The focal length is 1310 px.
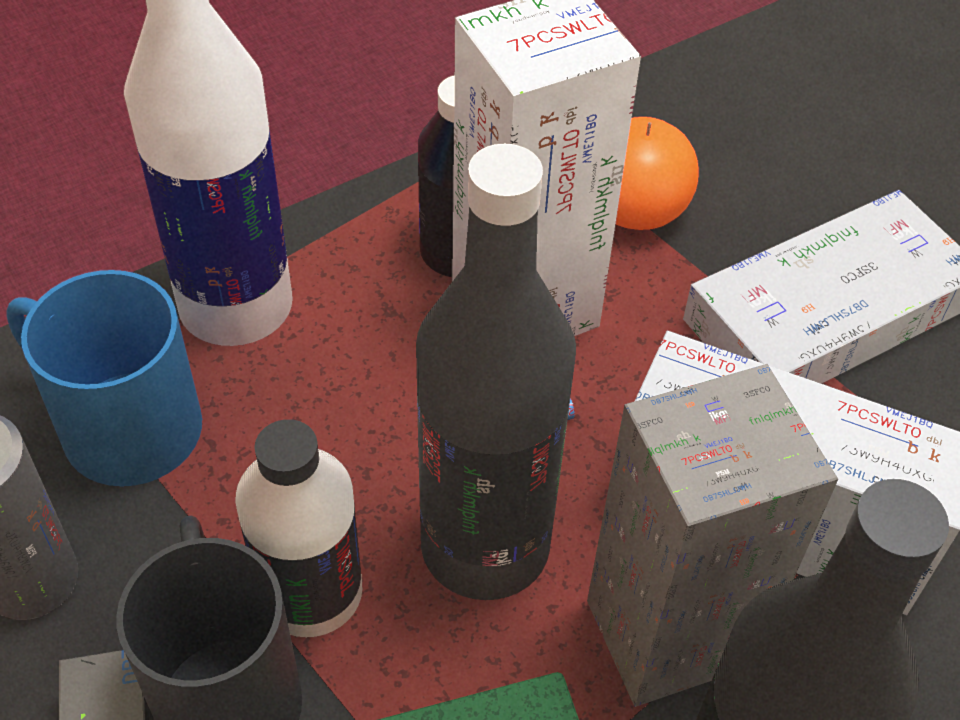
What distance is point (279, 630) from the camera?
614 mm

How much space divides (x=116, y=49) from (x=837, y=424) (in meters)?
1.737

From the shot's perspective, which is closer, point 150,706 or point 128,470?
point 150,706

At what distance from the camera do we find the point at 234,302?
2.681 feet

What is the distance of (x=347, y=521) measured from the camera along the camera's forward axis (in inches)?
26.08

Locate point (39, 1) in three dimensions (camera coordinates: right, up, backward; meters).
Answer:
(-0.749, 0.610, -2.222)

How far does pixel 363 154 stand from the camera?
201.3 cm

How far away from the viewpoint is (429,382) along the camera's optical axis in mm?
606

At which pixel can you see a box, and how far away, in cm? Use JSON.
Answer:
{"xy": [701, 524], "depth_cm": 55.7}

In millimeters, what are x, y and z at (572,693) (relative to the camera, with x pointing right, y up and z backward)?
(50, -181, -710)

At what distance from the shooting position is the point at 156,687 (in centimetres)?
60.1

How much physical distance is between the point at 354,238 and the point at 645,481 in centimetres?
38.5

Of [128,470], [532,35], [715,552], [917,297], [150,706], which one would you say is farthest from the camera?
[917,297]

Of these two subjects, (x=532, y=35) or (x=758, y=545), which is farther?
(x=532, y=35)

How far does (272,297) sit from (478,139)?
186mm

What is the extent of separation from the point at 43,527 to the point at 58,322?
0.449 feet

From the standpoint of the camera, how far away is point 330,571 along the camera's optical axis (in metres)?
0.678

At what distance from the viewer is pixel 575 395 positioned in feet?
2.732
